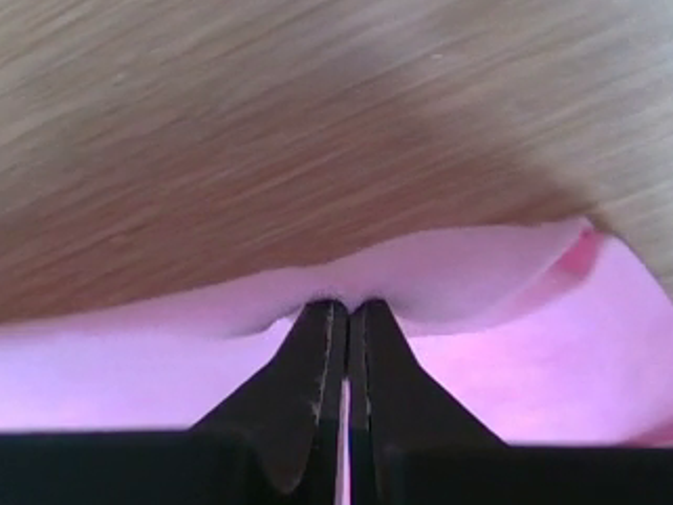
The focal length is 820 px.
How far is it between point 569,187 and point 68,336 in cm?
18.6

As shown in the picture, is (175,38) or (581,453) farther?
(175,38)

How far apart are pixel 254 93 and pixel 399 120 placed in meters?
0.05

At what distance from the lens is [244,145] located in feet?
0.88

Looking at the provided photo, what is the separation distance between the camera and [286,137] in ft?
0.87

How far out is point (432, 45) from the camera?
9.65 inches

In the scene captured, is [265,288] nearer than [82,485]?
No

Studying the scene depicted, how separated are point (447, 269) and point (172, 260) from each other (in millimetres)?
96

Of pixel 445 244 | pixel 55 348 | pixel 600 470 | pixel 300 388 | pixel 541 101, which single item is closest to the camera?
pixel 600 470

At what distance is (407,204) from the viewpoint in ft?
0.87

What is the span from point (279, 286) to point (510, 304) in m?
0.08

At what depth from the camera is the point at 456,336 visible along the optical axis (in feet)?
0.89

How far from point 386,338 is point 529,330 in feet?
0.53

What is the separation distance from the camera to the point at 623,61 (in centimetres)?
23.6

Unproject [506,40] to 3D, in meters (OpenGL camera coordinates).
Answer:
(0.051, 0.063, -0.240)

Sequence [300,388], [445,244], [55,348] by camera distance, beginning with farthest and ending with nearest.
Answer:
1. [55,348]
2. [445,244]
3. [300,388]

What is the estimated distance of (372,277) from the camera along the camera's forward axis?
0.27 meters

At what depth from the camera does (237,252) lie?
0.28 meters

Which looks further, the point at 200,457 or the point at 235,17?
the point at 235,17

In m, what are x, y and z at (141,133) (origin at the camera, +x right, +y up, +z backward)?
(-0.065, 0.040, -0.275)

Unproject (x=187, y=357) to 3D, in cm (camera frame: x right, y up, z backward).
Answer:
(-5.3, -3.7, -29.6)

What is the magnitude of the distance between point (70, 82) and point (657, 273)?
201mm

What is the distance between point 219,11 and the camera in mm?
254
